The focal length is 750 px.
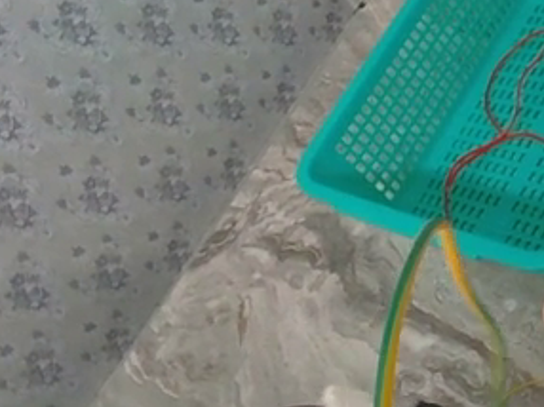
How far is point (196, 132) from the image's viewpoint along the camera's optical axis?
2.799ft

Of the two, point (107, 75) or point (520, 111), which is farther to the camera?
point (107, 75)

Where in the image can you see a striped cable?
[404,297]

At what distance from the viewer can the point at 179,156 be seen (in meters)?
0.85

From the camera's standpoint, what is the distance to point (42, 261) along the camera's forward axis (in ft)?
2.54

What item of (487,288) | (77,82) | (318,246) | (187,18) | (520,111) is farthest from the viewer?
(187,18)

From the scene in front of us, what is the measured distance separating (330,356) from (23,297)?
0.33 m

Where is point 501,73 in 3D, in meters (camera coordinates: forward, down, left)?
(0.679, -0.124, -0.217)

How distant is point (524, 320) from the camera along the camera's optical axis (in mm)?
534

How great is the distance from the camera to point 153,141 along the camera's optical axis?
32.33 inches

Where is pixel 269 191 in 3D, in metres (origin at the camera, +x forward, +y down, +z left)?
(0.790, -0.013, 0.001)

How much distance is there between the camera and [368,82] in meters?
0.63

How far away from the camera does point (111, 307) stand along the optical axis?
0.83 metres

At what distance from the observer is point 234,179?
2.966 ft

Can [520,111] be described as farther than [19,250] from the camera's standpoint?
No

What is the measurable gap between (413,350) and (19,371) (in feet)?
1.37

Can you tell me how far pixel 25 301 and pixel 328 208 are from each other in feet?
1.03

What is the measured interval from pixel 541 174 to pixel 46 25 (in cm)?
47.2
